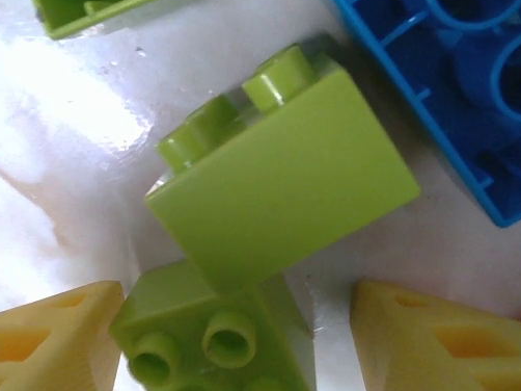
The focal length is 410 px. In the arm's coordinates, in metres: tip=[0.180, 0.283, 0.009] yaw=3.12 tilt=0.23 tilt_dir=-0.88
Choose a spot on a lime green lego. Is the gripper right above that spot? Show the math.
Lime green lego: at (276, 176)
Spot straight below the gripper: (239, 301)
Offset right in the image ≈ 0.009 m
Offset up in the image ≈ 0.042 m
Image right, in the arm's axes = (cos(yaw), sin(yaw)) = (cos(3.12), sin(3.12)) = (-1.000, 0.022)
Image up, in the arm's axes = (-sin(yaw), cos(yaw)) = (-0.022, -1.000)
Move = offset right · image right + offset up · image up = 0.009 · (-1.000, 0.022) + 0.042 · (-0.022, -1.000) = (-0.010, -0.042) m
Target = tip + move = (0.180, 0.283) + (-0.010, -0.042) = (0.170, 0.241) m
Length of the move = √((-0.010)² + (-0.042)²) = 0.043 m
Lined up (within 0.02 m)? 0.043 ≥ 0.02, so no
